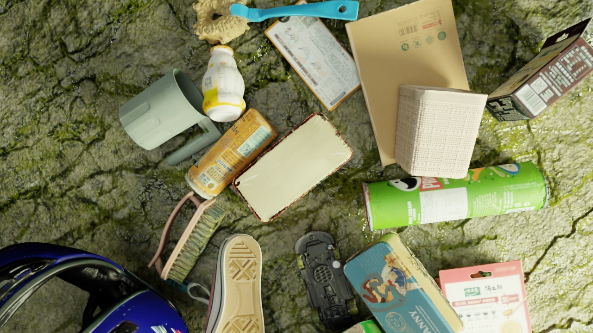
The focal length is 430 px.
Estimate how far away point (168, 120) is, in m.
0.60
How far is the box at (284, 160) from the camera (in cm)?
61.5
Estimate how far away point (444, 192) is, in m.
0.56
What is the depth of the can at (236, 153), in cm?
63.6
